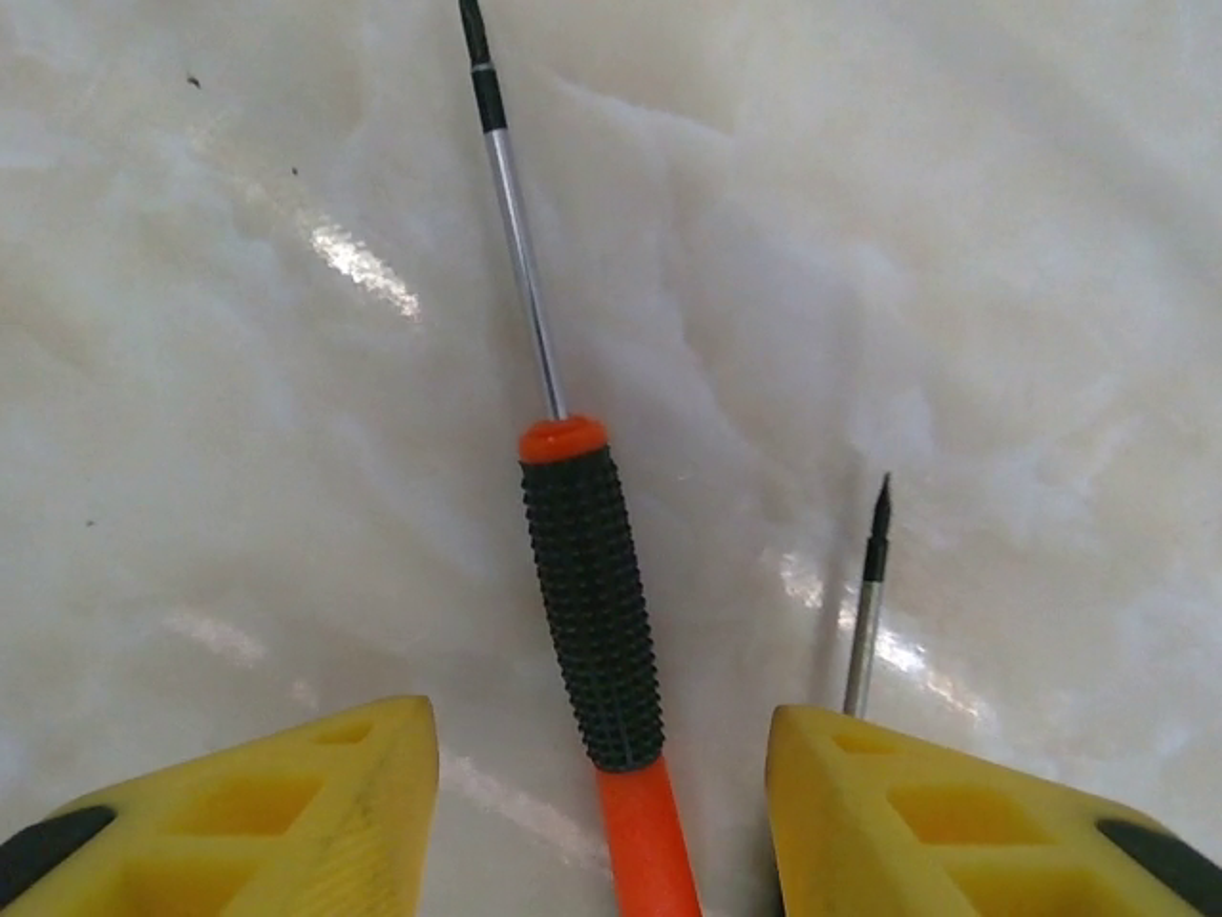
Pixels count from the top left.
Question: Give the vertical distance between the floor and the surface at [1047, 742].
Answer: approx. 0.0 inches

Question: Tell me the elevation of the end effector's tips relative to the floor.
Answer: approx. 0.6 inches

